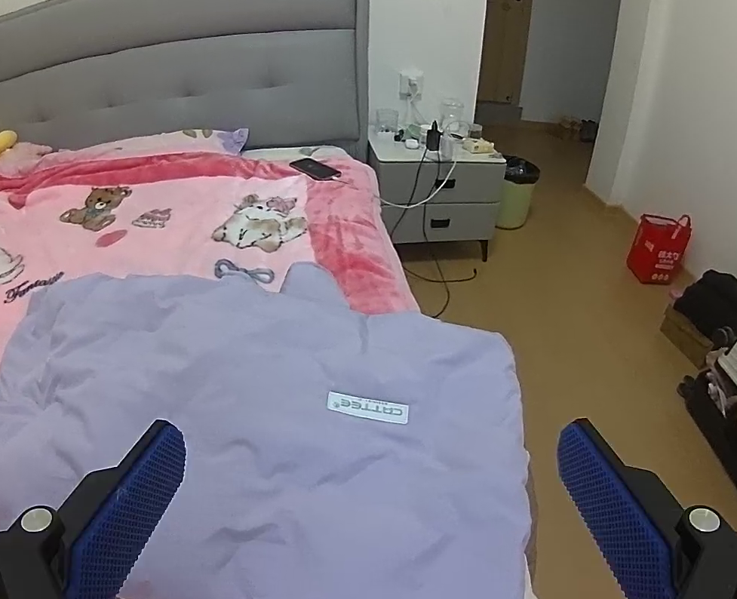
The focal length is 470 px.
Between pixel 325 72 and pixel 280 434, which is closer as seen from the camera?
pixel 280 434

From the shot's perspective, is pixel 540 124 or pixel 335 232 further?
pixel 540 124

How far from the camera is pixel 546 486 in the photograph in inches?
41.73

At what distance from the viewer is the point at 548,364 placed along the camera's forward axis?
1422mm

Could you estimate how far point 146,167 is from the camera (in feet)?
3.954

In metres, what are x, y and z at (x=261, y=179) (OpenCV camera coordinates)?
(-0.293, -0.327, 1.217)

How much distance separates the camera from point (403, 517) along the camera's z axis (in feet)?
0.885

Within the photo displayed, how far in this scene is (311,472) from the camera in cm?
28.7

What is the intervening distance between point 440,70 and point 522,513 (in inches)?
70.07

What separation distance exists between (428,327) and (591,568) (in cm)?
88.9

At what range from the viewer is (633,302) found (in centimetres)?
169.9

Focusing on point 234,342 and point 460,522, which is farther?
point 234,342

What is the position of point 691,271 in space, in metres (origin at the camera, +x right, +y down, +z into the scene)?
(1.527, -0.133, 1.807)

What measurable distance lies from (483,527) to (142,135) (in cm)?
159.8

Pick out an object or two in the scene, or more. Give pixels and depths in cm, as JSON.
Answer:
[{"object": "red bag", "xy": [661, 250], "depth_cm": 171.3}, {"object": "nightstand", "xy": [442, 182], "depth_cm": 156.0}]

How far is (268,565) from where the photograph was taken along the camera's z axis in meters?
0.243

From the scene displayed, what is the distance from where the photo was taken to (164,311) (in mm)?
388

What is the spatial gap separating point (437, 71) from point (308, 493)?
1784 millimetres
